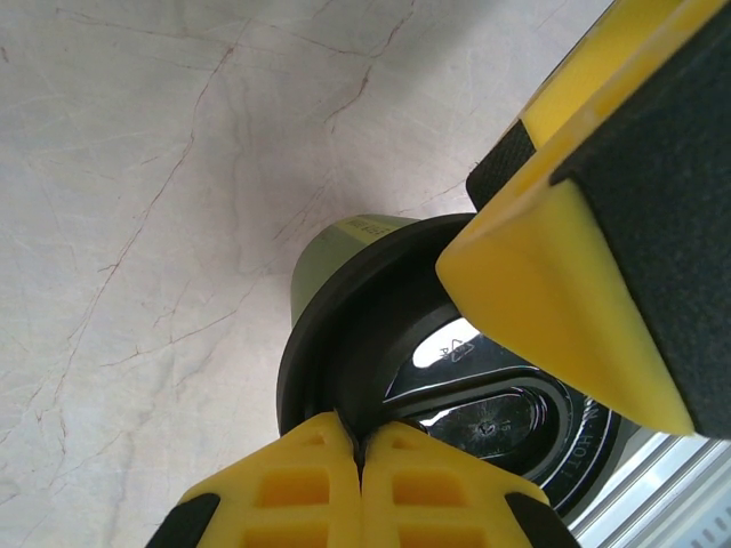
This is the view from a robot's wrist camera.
**Find the depth of the surface at 118,200. A rough figure will do.**
It's 175 millimeters away.

**Range to the surface at 340,192? A rough figure will do.**
It's roughly 195 millimeters from the lens.

**Need depth of the surface at 418,399 from the camera. A rough figure will do.**
It's roughly 86 millimeters from the lens.

**Where along the depth axis is the surface at 222,401, counting from the camera? A rough figure will do.**
Around 208 millimeters.

**Of the surface at 520,67 and the surface at 491,268, which sits deeper in the scene?**
The surface at 520,67 is further.

**Depth reading at the surface at 350,266? A rough figure will do.**
Around 92 millimeters.

**Estimate the distance that separates the surface at 118,200 and the surface at 418,399. A rough figure will do.**
About 149 millimeters apart.

**Next, the distance between the surface at 350,266 and the surface at 520,67. A rough figure will do.**
Roughly 159 millimeters in a straight line.

